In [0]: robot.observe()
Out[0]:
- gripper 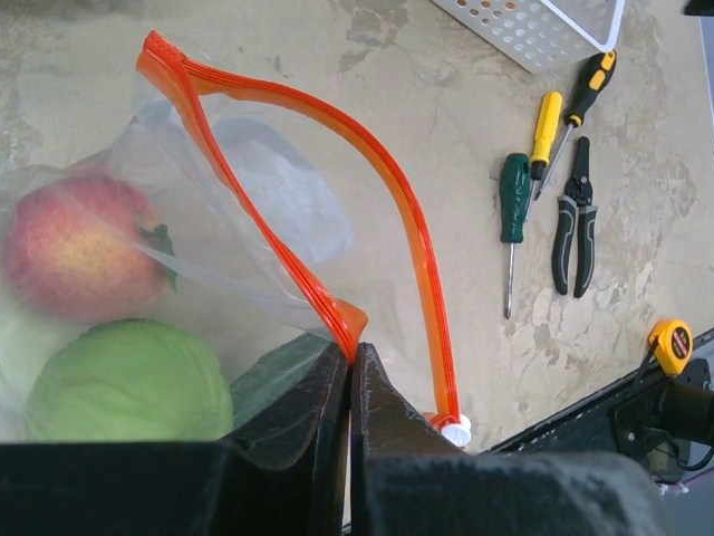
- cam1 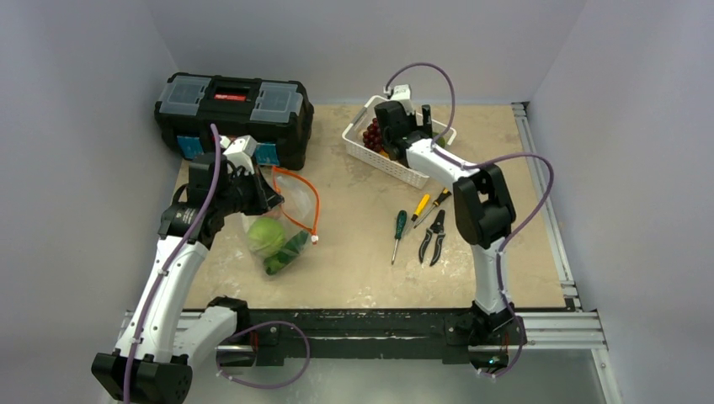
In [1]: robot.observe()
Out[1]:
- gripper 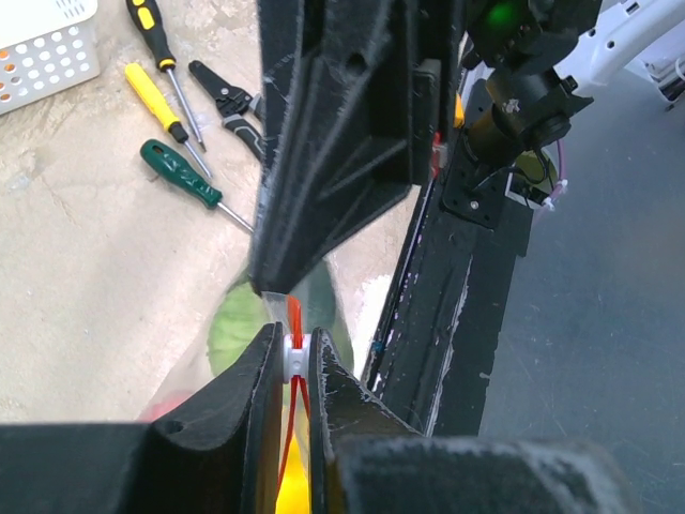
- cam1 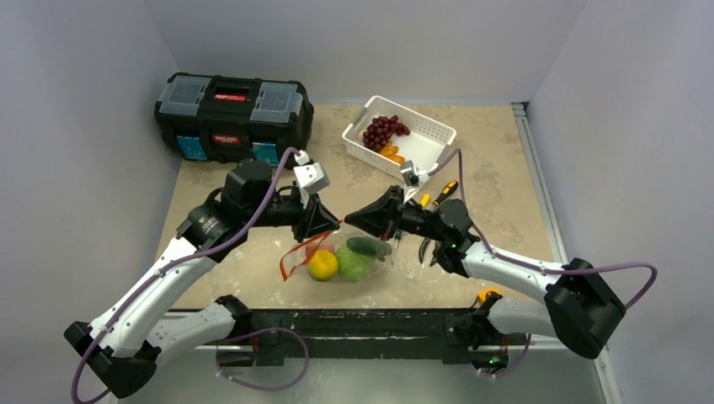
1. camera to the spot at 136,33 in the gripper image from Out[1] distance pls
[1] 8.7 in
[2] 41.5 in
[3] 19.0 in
3
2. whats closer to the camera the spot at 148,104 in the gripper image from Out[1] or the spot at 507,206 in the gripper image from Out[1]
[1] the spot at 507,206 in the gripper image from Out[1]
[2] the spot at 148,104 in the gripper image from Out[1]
2
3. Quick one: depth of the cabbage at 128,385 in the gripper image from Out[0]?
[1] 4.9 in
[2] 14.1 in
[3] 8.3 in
3
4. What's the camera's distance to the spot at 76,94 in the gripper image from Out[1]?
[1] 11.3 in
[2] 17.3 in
2
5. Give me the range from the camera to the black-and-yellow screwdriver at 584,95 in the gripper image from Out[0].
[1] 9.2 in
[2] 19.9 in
2
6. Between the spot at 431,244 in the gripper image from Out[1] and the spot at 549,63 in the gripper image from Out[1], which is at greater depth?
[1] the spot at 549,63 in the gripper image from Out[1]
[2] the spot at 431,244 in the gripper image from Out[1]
2
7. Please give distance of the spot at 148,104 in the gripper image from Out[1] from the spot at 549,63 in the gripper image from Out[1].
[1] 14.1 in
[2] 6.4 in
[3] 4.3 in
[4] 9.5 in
1
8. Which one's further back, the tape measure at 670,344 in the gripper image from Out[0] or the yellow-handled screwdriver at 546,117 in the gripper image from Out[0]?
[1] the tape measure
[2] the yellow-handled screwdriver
1
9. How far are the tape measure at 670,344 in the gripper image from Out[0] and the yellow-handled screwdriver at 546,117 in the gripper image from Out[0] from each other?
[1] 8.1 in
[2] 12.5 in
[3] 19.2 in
2
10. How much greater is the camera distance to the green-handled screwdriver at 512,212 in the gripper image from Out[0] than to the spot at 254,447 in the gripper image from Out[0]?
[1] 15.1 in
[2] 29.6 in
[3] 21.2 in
1
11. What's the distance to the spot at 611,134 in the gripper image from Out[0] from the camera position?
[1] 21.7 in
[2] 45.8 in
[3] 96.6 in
1
